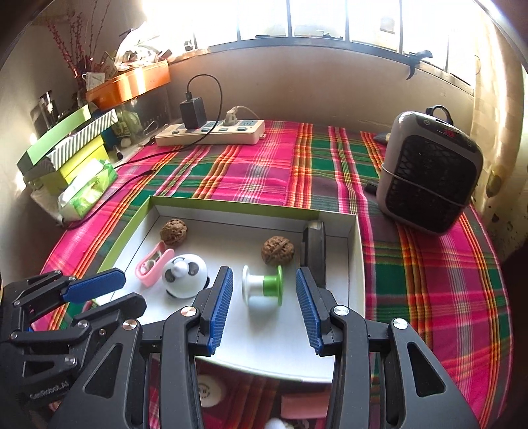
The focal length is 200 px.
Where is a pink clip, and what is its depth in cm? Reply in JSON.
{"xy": [149, 268], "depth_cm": 18.2}
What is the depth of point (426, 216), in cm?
17.5
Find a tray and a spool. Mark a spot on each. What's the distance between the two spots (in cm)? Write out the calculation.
Tray: pixel (264, 340), depth ≈ 14.4 cm
Spool: pixel (253, 285), depth ≈ 15.2 cm
Difference in the image plane ≈ 4.7 cm
Depth difference = 15.2 − 14.4 = 0.8 cm
Distance = √(difference in the image plane² + depth difference²) = √(4.7² + 0.8²) = 4.8 cm
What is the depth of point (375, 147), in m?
0.35
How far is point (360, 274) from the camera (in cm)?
14.3
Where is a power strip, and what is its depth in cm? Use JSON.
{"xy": [246, 131], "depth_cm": 35.5}
